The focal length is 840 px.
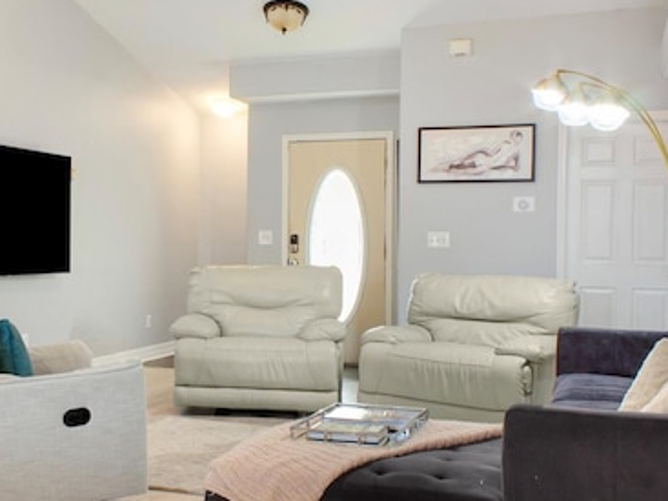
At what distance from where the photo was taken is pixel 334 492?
7.41 ft

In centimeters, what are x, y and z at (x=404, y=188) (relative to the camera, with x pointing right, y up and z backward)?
(52, 46, -638)

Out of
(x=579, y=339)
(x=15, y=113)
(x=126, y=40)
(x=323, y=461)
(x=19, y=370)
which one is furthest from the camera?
(x=126, y=40)

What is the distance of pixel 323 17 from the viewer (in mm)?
6234

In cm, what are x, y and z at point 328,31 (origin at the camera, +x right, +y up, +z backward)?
(-5, 167, -646)

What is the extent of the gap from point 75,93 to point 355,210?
8.37 feet

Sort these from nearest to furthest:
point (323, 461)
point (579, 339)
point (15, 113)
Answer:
point (323, 461)
point (579, 339)
point (15, 113)

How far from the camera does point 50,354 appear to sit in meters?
3.58

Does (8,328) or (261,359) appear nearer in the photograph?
(8,328)

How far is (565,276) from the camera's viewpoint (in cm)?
612

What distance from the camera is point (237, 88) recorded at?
7.16 m

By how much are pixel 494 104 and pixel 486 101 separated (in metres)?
0.06

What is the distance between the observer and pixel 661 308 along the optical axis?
5.99 metres

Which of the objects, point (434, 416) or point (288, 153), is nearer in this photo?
point (434, 416)

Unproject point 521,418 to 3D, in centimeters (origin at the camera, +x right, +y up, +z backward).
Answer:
(46, -41, -214)

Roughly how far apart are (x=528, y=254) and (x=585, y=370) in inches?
83.9

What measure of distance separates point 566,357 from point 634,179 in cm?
231

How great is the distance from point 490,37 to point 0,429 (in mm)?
4644

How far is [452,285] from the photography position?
521cm

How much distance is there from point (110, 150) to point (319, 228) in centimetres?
192

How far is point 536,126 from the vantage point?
614cm

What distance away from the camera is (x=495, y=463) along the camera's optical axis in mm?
2473

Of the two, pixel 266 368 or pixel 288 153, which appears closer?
pixel 266 368
